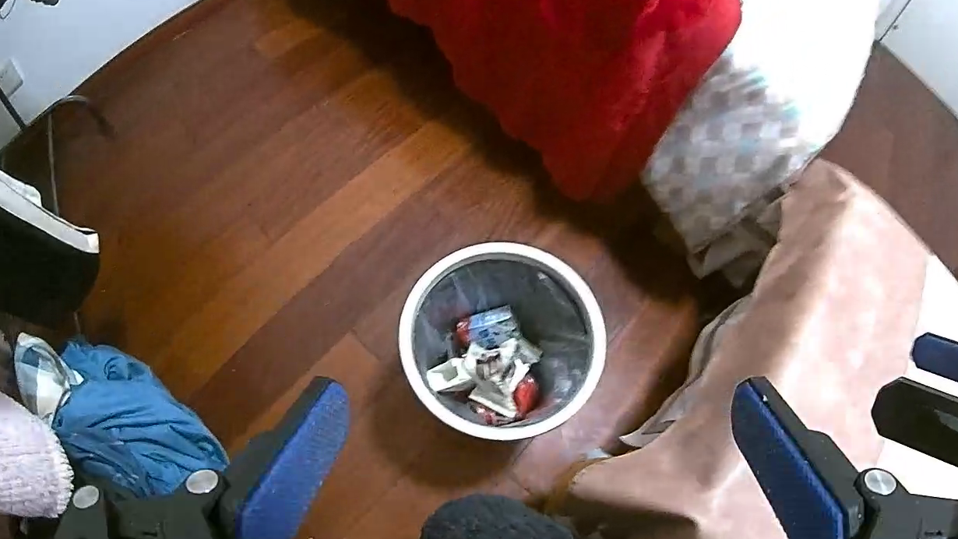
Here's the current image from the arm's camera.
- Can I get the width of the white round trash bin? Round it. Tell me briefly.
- That'd be about 25 centimeters.
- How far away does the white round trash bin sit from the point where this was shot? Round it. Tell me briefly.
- 56 centimeters.
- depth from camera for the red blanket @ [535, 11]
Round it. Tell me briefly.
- Roughly 72 centimeters from the viewpoint.
